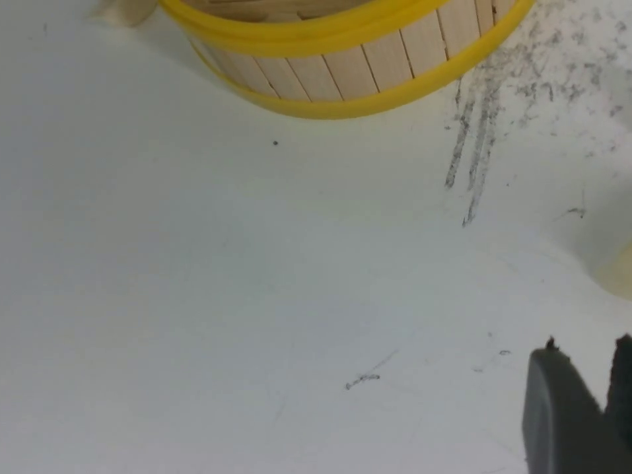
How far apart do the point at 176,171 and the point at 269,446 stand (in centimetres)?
16.5

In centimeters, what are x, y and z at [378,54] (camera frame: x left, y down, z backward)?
(-2.8, -8.3, -27.4)

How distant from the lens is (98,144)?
1.243 ft

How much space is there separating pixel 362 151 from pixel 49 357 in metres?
0.200

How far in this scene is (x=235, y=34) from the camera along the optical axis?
0.282 m

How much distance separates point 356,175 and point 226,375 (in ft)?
0.387

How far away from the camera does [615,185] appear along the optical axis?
0.258 metres

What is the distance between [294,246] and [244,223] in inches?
1.33

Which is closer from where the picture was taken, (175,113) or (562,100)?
(562,100)

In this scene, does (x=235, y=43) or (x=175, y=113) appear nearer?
(x=235, y=43)

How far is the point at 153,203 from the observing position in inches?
13.63

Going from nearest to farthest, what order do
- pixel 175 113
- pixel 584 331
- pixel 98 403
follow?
1. pixel 584 331
2. pixel 98 403
3. pixel 175 113

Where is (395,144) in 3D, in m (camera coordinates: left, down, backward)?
(-0.041, -0.047, -0.305)

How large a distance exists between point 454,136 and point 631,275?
10.7cm

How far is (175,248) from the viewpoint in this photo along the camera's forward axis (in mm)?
329

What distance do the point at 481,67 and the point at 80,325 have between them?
0.252m

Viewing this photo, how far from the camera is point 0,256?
37.2 centimetres

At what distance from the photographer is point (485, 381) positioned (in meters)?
0.247

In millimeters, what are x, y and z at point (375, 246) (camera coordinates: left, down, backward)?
(-29, 5, -288)

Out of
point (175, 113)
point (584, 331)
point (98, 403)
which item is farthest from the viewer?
point (175, 113)

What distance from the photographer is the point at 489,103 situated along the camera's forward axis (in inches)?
11.62

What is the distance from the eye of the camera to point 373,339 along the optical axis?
27.1cm
